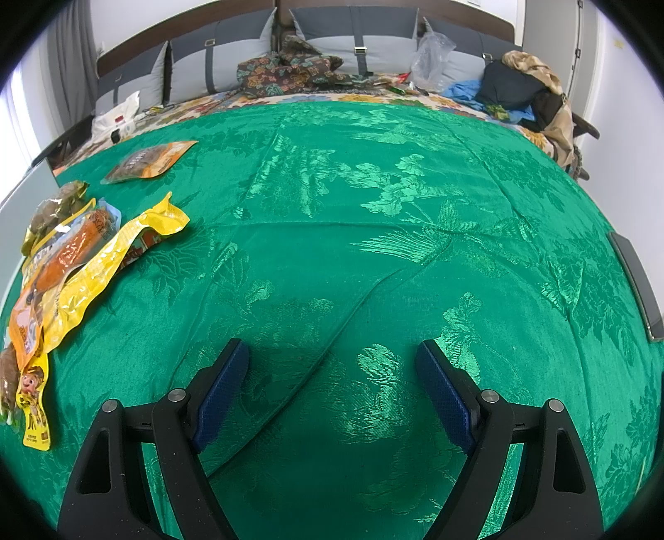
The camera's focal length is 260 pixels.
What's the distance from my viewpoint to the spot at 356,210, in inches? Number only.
7.2
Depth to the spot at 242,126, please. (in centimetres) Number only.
31.7
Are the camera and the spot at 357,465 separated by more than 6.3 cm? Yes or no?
yes
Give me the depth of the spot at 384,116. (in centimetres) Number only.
33.4
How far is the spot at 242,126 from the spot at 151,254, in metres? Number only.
0.255
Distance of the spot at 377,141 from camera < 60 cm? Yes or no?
yes
